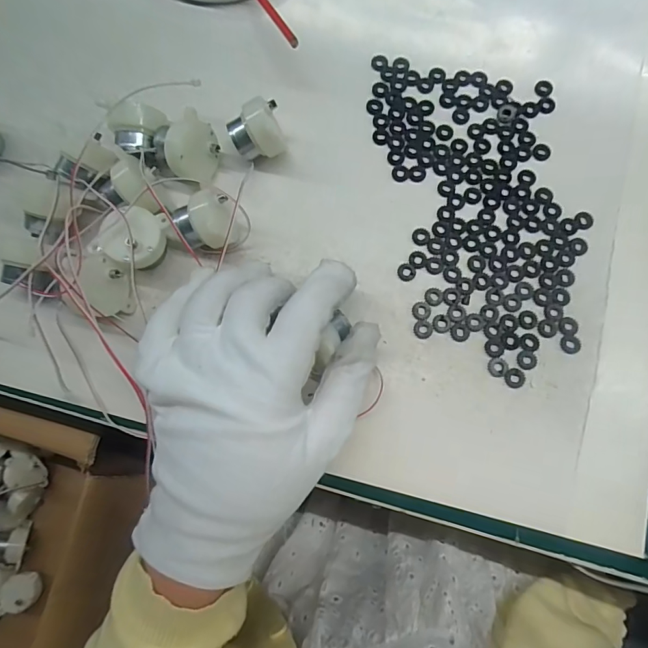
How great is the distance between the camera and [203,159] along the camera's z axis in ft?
0.822

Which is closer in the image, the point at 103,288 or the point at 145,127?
the point at 103,288

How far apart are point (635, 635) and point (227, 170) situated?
1345mm

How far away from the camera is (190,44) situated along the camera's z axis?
292 millimetres

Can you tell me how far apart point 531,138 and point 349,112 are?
114 mm

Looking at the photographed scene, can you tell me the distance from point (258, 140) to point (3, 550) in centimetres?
44.7

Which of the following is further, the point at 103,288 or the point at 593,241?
the point at 593,241

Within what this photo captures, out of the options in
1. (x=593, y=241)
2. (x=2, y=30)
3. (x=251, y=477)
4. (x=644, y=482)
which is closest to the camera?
(x=251, y=477)

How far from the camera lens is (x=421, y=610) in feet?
0.836

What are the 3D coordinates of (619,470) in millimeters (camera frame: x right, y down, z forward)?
(157, 78, 228)

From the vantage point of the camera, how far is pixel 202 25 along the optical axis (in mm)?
293

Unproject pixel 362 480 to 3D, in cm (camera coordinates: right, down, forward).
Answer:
(2.0, 8.1, 22.3)

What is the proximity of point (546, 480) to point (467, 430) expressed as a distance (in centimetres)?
4.8

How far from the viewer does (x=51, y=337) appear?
0.732 ft

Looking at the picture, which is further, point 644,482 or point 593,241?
point 593,241

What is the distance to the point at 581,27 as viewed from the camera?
279 mm

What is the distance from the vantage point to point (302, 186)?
0.262m

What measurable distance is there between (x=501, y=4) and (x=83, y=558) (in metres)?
0.462

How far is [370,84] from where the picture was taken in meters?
0.275

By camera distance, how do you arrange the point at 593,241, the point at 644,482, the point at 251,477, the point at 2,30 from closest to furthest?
the point at 251,477 < the point at 644,482 < the point at 593,241 < the point at 2,30

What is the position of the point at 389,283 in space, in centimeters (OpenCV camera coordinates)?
(3.8, -2.4, 25.2)

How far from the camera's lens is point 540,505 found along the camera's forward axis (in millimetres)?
226
